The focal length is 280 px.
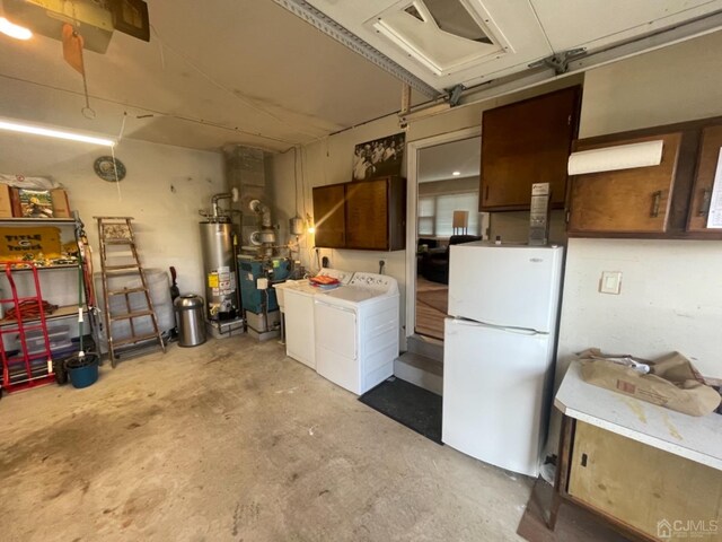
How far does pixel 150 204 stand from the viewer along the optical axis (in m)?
3.96

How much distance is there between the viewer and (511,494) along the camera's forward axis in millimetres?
1712

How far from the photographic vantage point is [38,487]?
176cm

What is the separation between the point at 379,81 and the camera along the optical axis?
235 cm

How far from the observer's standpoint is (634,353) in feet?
5.02

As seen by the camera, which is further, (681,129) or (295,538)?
(295,538)

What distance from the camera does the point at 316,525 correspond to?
1529mm

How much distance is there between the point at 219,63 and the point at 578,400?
3.11m

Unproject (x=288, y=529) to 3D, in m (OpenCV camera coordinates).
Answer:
(-0.40, 1.41, 1.51)

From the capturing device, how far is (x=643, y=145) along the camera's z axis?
4.06 ft

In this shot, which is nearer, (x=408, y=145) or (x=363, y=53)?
(x=363, y=53)

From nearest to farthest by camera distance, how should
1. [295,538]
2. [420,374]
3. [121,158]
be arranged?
[295,538], [420,374], [121,158]

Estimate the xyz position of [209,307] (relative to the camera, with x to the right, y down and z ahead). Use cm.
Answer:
(-237, 57, 433)

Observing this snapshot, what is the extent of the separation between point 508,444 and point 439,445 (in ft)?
1.65

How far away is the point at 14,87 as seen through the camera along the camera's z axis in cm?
244

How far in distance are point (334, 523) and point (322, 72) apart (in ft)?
10.1

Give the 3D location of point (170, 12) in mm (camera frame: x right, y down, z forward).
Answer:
(-1094, -1483, 1597)

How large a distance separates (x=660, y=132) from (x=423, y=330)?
2603 millimetres

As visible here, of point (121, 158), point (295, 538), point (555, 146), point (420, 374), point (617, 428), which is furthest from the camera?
point (121, 158)

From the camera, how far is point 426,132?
279 cm

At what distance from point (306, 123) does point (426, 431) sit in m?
3.42

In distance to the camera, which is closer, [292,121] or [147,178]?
[292,121]

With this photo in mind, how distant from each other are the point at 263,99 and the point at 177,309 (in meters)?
2.90
